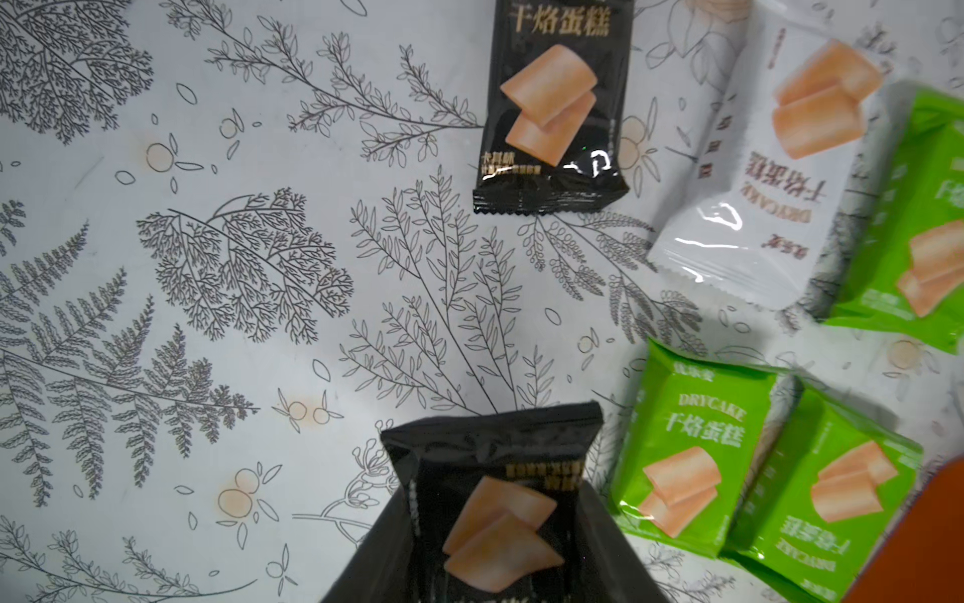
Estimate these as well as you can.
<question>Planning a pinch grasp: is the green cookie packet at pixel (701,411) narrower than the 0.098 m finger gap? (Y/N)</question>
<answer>Y.</answer>
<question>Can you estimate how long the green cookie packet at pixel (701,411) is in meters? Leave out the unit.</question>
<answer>0.068</answer>
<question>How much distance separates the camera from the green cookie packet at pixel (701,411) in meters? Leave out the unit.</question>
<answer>0.124</answer>
